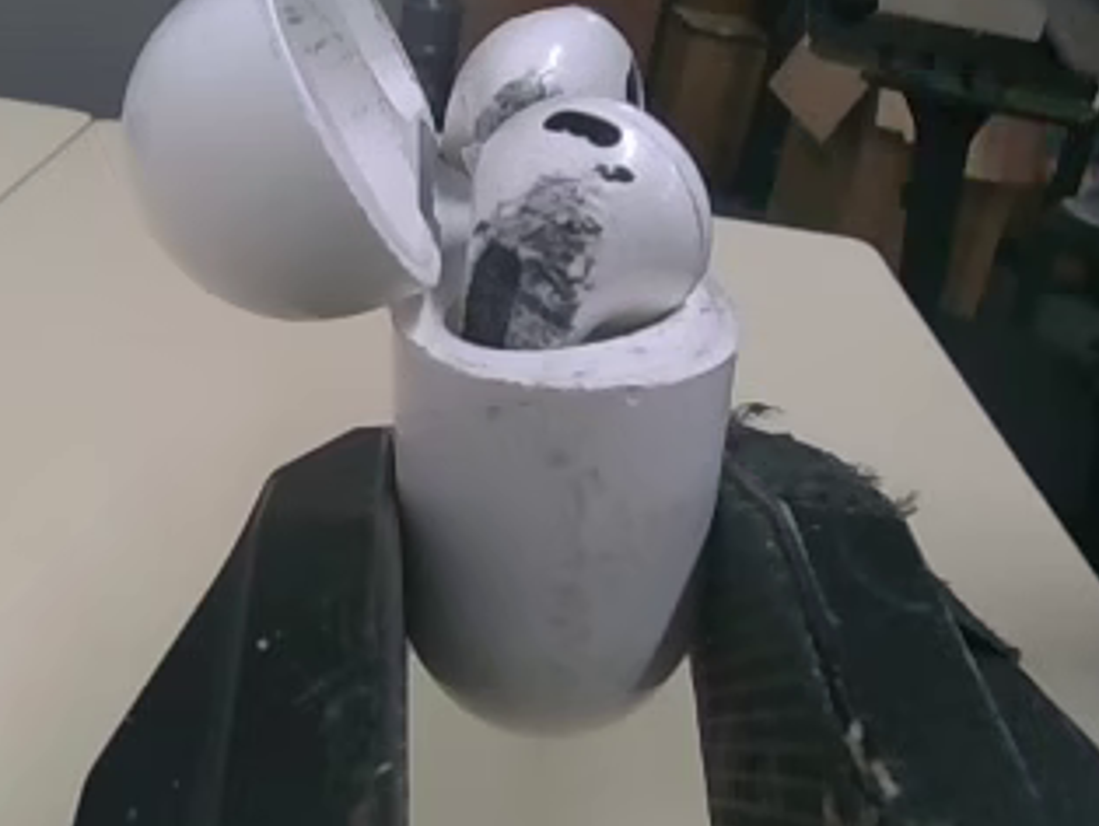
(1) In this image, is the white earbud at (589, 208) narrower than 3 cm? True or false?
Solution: True
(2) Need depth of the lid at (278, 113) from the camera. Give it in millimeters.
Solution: It's roughly 71 mm from the lens.
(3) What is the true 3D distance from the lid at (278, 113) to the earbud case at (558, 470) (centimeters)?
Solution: I get 2.4 cm.
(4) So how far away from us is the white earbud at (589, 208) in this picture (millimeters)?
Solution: About 76 mm from the camera.
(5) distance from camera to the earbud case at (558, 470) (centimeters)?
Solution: About 7.6 cm from the camera.
